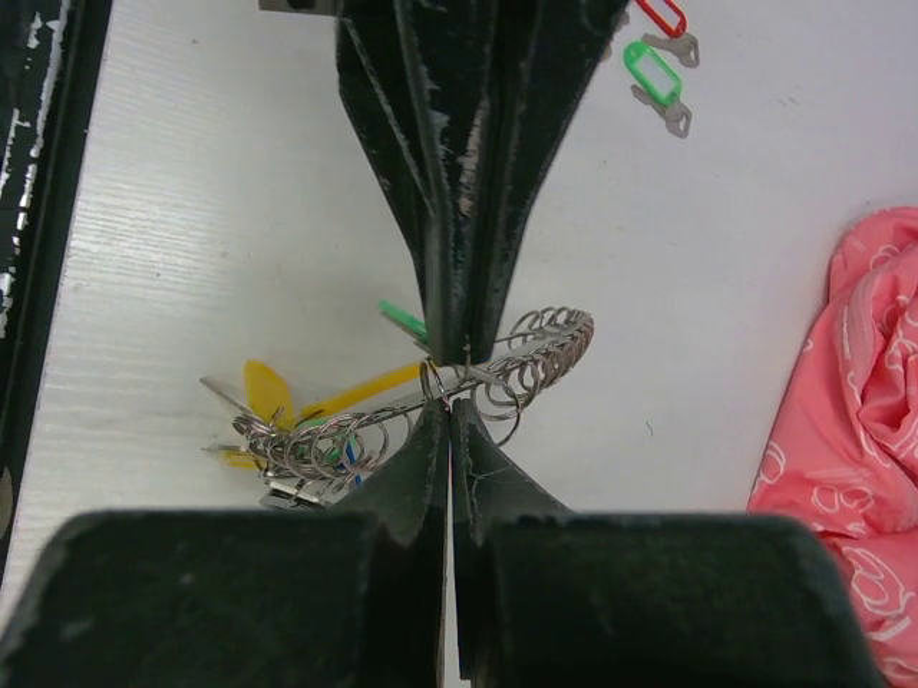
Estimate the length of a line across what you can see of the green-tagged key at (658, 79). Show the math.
True size ≈ 4.9 cm
Endpoints: (628, 45), (676, 100)
Size in pixels = √((676 - 628)² + (100 - 45)²) = 73 px
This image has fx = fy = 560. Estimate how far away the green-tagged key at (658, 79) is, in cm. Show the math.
Depth = focal length × true size / size in pixels = 560 × 4.9 / 73 = 37.6 cm
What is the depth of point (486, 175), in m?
0.10
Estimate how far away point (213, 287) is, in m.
0.24
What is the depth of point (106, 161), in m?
0.23
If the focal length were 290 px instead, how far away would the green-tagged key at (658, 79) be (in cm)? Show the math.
Depth = focal length × true size / size in pixels = 290 × 4.9 / 73 = 19.5 cm
